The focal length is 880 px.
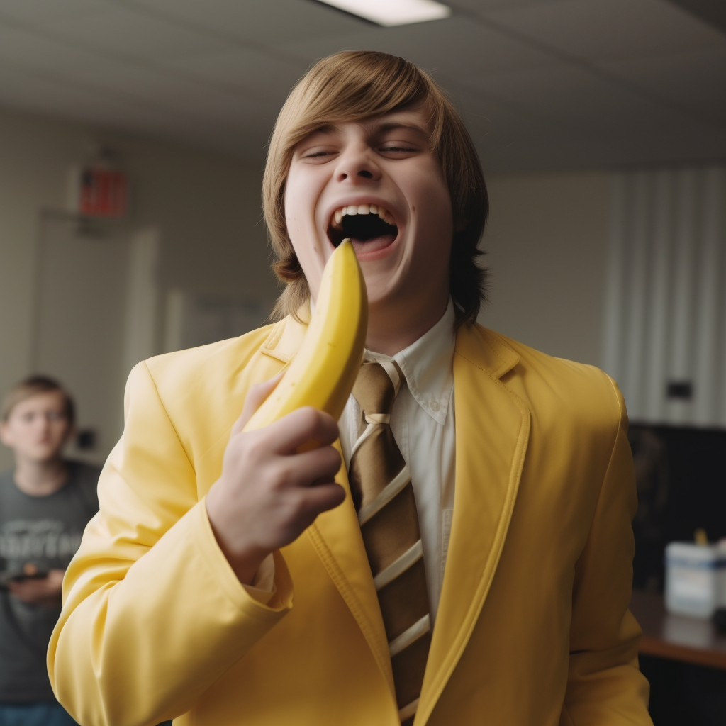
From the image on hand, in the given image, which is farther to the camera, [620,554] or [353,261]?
[620,554]

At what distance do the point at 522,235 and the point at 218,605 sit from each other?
209 inches

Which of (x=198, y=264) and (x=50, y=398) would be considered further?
(x=198, y=264)

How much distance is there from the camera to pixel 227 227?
5672 mm

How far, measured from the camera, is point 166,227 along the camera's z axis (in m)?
5.32

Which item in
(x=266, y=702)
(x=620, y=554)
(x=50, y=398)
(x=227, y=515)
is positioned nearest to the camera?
(x=227, y=515)

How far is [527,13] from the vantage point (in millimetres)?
2963

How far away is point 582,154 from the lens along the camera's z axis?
5070 mm

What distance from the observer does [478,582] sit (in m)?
1.03

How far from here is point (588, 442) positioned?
114cm

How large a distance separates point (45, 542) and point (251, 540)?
240 cm

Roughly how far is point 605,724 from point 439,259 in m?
0.65

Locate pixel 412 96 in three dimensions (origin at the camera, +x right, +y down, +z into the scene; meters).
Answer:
(0.06, -0.34, 1.11)

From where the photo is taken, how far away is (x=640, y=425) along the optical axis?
4527 mm

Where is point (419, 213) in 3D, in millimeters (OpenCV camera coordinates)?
(69, -182, 1064)

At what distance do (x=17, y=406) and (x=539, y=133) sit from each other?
9.69ft

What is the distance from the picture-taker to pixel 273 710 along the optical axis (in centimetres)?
97

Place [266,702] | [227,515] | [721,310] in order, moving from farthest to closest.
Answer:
[721,310] > [266,702] > [227,515]

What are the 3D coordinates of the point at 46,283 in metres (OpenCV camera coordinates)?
(-1.76, -0.44, 4.87)

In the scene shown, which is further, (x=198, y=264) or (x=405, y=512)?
(x=198, y=264)

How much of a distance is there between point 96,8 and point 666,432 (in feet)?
10.6

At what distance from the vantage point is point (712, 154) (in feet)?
16.3

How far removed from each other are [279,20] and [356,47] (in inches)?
14.4
